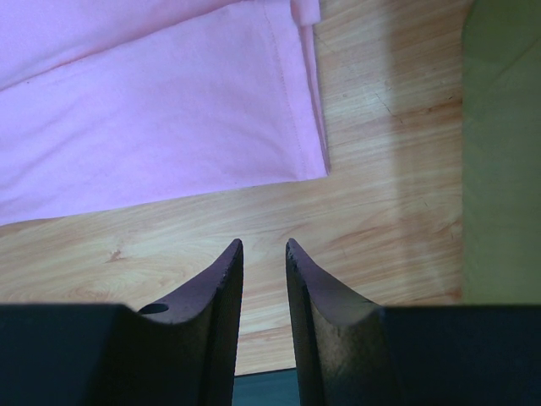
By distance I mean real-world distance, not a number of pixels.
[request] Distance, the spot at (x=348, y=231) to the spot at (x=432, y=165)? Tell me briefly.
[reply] Straight line: 86 mm.
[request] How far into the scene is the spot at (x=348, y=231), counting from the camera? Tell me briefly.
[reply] Its depth is about 288 mm.
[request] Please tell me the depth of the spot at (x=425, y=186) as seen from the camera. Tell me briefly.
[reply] Close to 261 mm.
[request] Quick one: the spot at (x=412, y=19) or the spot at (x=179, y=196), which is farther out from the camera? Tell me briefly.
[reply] It would be the spot at (x=179, y=196).
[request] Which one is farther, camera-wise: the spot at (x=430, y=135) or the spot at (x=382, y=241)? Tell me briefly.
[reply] The spot at (x=382, y=241) is farther.
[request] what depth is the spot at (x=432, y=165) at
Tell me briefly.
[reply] It's 252 mm away.
